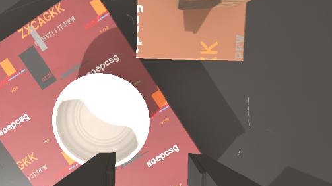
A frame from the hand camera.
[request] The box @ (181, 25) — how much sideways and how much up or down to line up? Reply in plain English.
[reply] Aiming the tool tip at the box @ (181, 25) without moving forward requires 2 centimeters right and 8 centimeters up.
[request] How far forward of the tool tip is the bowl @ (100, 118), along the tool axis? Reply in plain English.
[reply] The approach depth from the fingertips to the bowl @ (100, 118) is about 10 centimeters.
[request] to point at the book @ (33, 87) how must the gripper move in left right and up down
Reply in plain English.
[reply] Aiming the tool tip at the book @ (33, 87) without moving forward requires 10 centimeters left and 4 centimeters up.
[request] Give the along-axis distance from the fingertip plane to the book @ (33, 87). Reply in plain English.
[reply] Along the tool axis, the book @ (33, 87) sits beyond the tool tip by 10 centimeters.
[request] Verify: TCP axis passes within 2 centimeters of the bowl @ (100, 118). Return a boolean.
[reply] false
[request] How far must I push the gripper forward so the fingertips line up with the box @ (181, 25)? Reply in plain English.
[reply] The box @ (181, 25) lies ahead of the gripper tips, along the gripper axis, by 3 centimeters.
